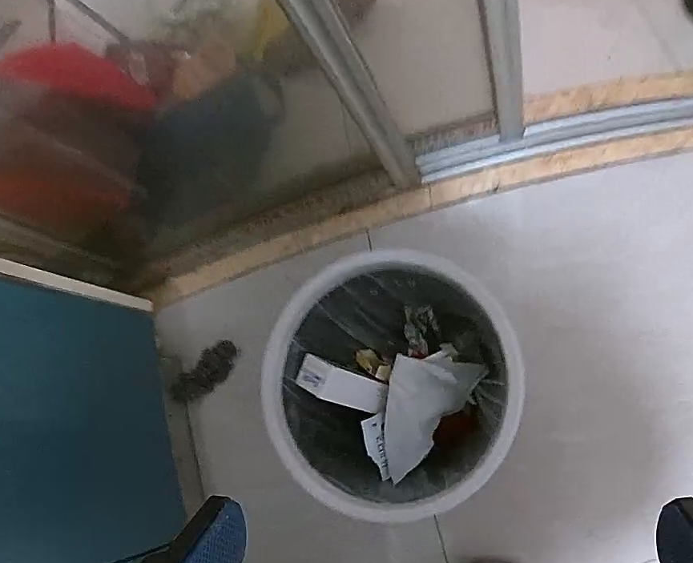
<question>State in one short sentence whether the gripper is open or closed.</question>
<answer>The gripper is open.</answer>
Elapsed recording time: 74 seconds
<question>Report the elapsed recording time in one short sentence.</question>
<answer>The elapsed recording time is 74 seconds.</answer>
<question>Work out how far the white paper towel at pixel (418, 409) is from the camera's viewpoint.</question>
<answer>Roughly 494 mm.</answer>
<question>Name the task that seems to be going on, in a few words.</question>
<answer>Throwing away trash</answer>
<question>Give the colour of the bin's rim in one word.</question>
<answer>White</answer>
